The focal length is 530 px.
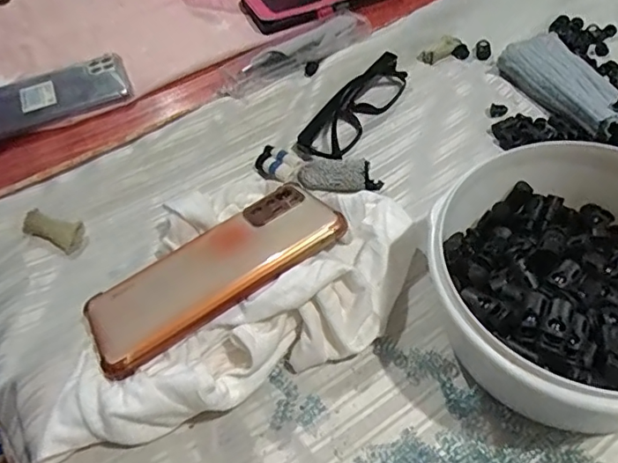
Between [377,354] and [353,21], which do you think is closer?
[377,354]

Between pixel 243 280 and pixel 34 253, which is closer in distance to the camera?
pixel 243 280

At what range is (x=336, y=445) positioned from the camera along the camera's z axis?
0.296 metres

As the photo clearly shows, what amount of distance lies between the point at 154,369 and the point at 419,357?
0.502 ft

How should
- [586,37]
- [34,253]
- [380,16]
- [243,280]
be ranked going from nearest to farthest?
1. [243,280]
2. [34,253]
3. [586,37]
4. [380,16]

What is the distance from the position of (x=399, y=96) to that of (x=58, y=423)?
1.199ft

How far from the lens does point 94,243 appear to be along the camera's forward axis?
41.2 cm

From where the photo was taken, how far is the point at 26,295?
0.383 m

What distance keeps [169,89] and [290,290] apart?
0.307 m

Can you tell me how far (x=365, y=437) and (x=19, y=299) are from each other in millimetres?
259

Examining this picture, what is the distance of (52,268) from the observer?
0.397m

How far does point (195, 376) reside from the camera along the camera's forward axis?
286mm

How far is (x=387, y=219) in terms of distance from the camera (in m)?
0.354

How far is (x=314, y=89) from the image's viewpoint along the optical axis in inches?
18.55

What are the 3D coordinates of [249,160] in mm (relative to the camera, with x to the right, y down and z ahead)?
(-50, -61, 448)

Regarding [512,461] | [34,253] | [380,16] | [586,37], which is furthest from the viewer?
[380,16]

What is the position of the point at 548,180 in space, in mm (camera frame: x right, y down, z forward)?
(151, -33, 324)

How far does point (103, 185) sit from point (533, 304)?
344mm

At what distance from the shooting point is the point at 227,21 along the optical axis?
604 mm

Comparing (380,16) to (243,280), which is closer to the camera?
(243,280)

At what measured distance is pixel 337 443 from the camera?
0.297 m

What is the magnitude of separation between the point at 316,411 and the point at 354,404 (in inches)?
0.90

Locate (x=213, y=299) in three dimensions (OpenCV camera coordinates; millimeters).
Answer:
(-55, 40, 312)
